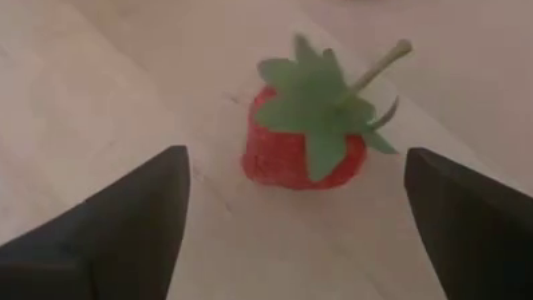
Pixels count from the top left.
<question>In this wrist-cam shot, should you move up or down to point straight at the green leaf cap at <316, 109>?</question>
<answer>up</answer>
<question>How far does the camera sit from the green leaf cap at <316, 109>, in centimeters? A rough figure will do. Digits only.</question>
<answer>11</answer>
